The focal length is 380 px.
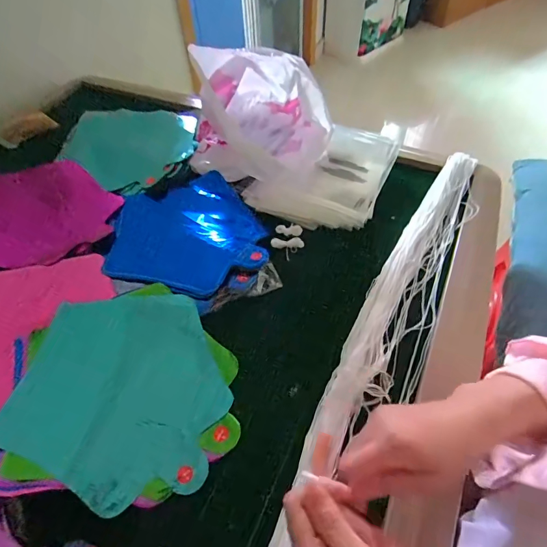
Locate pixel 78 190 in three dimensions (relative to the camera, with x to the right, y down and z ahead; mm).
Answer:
(-318, -135, 623)

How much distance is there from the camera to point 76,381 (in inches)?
16.40

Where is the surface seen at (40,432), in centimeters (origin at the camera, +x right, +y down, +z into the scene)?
(-23.0, 15.7, 37.8)

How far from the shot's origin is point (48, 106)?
2.703 feet

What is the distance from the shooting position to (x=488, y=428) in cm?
29.1

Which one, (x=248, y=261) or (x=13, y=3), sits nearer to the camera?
(x=248, y=261)

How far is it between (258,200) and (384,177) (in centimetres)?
20.5

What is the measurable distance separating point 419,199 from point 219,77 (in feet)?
1.241

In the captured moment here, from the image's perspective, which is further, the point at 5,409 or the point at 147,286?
the point at 147,286

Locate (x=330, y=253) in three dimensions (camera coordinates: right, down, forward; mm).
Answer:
(83, -29, 559)

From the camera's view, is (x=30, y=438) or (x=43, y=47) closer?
(x=30, y=438)

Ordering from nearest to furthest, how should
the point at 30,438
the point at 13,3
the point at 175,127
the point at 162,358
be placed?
the point at 30,438 → the point at 162,358 → the point at 175,127 → the point at 13,3

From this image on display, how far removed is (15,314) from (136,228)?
194mm

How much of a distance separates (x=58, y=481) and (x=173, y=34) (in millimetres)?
1726

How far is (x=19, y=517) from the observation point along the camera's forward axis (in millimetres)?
360

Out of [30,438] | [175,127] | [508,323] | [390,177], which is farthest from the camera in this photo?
[175,127]

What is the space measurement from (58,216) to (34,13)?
4.911 ft

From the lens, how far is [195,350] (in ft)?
1.478

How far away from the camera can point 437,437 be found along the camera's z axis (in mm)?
281

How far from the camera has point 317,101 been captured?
2.013 ft

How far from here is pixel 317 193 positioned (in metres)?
0.598

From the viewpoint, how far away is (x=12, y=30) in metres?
1.610

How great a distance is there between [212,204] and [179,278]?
0.496 feet
